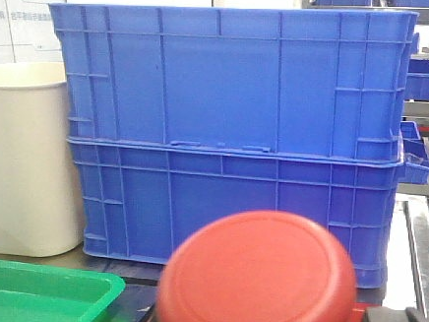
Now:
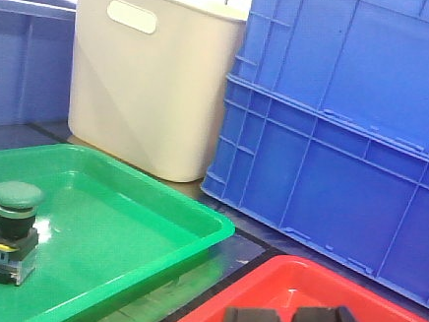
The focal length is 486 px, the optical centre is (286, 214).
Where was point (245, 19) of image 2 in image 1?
[64, 81]
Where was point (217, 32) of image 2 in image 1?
[41, 101]
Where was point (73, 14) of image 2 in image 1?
out of view
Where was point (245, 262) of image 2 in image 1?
[147, 309]
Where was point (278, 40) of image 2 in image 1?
[103, 92]
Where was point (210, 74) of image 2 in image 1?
[49, 143]
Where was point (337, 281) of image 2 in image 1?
hidden
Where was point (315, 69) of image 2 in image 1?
[148, 108]
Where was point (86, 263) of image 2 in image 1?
out of view
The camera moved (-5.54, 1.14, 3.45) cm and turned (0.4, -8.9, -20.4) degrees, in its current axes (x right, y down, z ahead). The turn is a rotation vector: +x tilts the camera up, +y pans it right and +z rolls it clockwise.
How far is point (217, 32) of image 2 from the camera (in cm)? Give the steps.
Match in image 1: (41, 101)
Lens distortion: small
Without the rotation = (41, 101) rotated by (-0.4, 8.9, 20.4) degrees = (178, 50)
Disparity in x = 178 - 217 = -39 px
Pixels from centre = 178 - 286 = -108 px
Depth = (focal length * move right - pixels from centre * move ahead) / disparity = (486 * (-5.54) - (-108) * 3.45) / (-39) = (-2692.44 - (-372.6)) / (-39) = -2319.84 / (-39) = 59.5 cm
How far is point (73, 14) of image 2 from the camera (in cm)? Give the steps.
Match in image 1: out of view, so can't triangulate
Depth ≈ 68.9 cm
